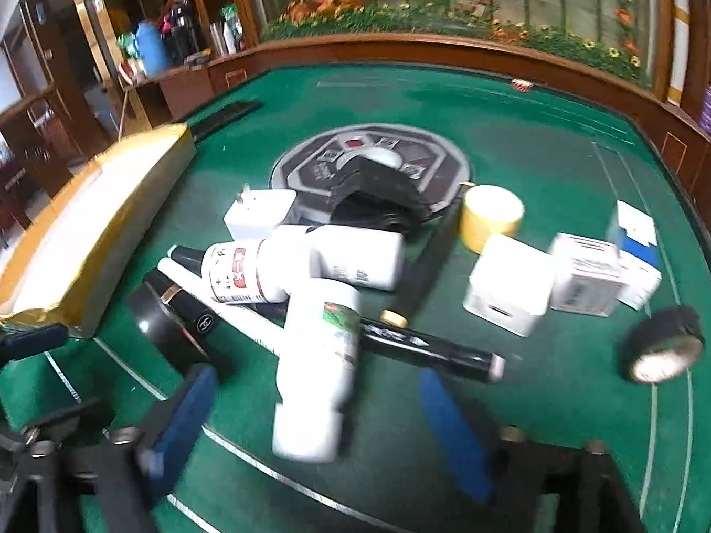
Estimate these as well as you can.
- Does the white bottle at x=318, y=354 come in narrower than 8.5 cm?
- yes
- In the picture, is the white bottle further left or further right than the small box at x=510, y=281?
- left
